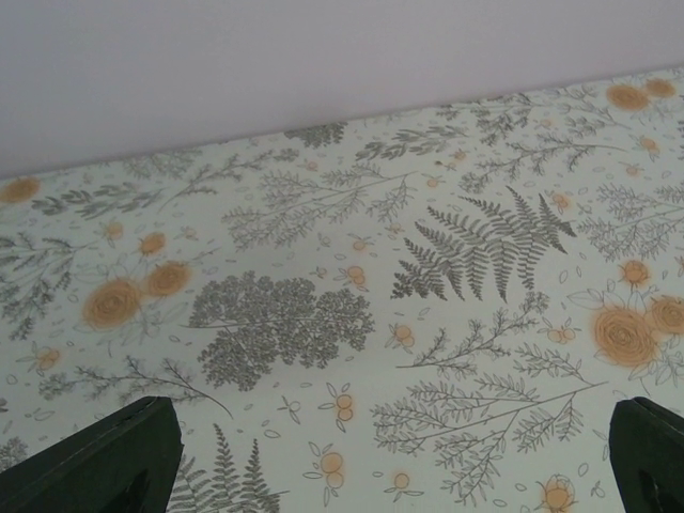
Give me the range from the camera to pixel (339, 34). 37.7 centimetres
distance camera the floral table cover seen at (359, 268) 34.9 centimetres
